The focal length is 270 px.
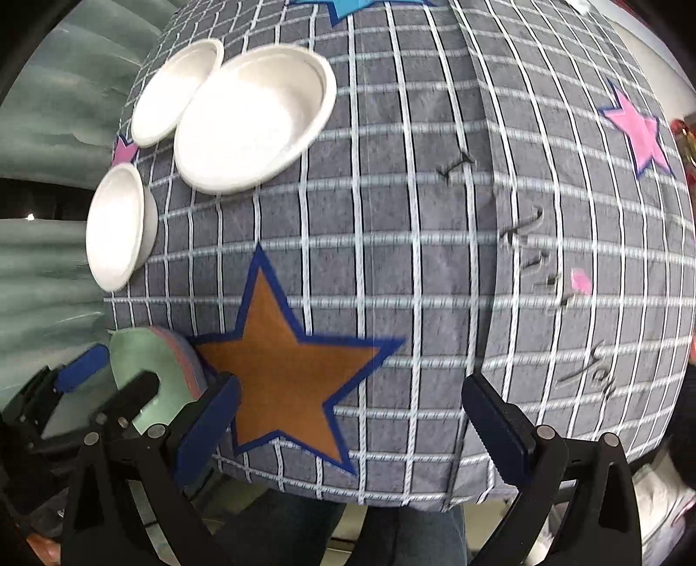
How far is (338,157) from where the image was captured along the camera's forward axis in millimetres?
219

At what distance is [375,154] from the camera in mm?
213

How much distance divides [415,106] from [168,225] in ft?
0.996

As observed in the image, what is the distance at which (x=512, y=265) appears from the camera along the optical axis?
201 mm

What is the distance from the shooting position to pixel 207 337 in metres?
0.267

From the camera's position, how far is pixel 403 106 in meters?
0.203

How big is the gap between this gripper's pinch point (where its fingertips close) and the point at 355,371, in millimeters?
114

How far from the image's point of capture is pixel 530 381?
20.6cm

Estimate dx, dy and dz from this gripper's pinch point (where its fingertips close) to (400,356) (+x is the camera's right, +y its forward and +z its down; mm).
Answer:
(44, 99, 20)

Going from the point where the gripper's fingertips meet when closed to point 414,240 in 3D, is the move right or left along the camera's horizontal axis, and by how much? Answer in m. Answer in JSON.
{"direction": "right", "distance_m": 0.053}

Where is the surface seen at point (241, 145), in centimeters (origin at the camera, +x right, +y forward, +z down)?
(-10.9, 22.6, -14.9)

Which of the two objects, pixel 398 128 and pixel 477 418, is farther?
pixel 398 128

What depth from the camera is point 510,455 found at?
57 millimetres

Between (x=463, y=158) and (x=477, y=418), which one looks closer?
(x=477, y=418)

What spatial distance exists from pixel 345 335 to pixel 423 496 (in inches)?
8.50

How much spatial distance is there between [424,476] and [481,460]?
6.4 centimetres

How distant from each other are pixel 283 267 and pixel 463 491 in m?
0.311

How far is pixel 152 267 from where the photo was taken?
0.276 m

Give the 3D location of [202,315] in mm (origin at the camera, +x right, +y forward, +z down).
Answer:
(-163, 265, 25)

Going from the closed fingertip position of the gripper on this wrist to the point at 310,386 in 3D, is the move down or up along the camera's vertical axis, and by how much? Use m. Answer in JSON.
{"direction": "down", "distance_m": 0.054}

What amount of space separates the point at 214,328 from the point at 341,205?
18.4 centimetres

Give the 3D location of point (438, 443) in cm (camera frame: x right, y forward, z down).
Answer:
(9.0, 22.7, 15.1)

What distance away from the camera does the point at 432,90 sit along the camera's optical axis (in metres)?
0.195

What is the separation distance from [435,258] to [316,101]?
17.8cm
